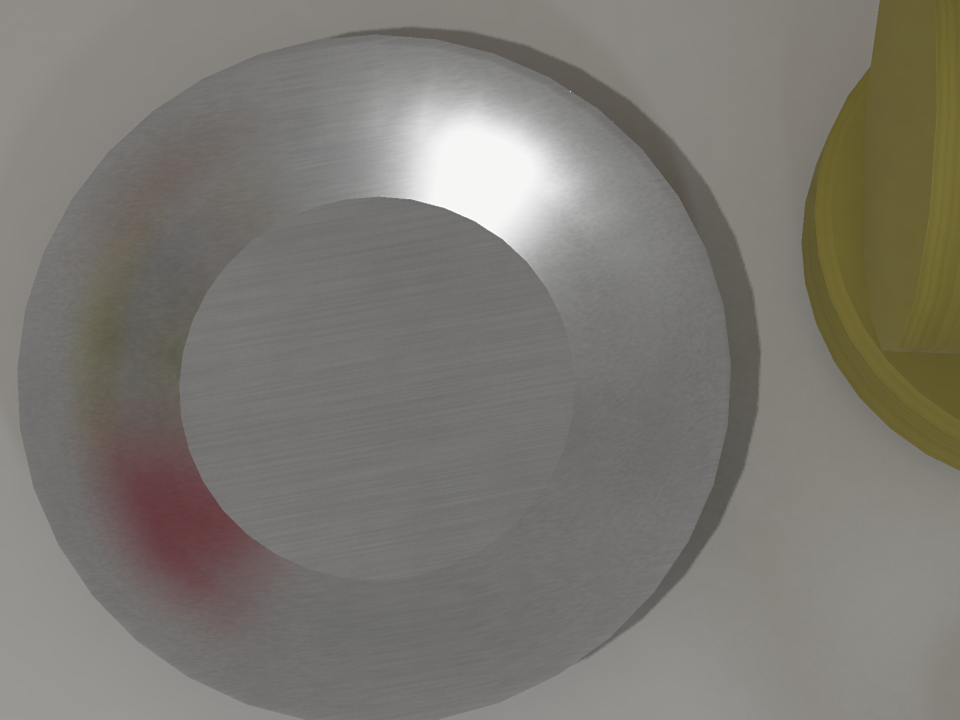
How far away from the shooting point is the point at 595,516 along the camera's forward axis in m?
0.669

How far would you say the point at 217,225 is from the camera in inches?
27.31

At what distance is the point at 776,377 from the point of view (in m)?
0.691

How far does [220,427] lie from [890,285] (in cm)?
19.7

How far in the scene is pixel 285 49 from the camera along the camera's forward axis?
0.691 meters

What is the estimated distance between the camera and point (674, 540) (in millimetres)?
655

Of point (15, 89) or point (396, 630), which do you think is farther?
point (15, 89)

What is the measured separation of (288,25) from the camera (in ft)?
2.357

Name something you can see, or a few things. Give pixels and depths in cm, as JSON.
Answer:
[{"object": "plate", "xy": [374, 379], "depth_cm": 68.6}]

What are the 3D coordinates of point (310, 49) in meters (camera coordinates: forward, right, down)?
(0.691, -0.049, -0.090)

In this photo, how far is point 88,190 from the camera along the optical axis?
2.230 feet

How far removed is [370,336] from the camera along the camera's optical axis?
2.262ft

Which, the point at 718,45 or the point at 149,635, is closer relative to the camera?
the point at 149,635

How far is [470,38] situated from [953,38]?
0.636 feet

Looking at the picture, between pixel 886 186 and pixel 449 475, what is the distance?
149 mm

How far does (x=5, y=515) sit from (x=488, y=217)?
164mm

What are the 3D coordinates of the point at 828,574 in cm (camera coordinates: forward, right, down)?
(67.6, 9.9, 6.1)
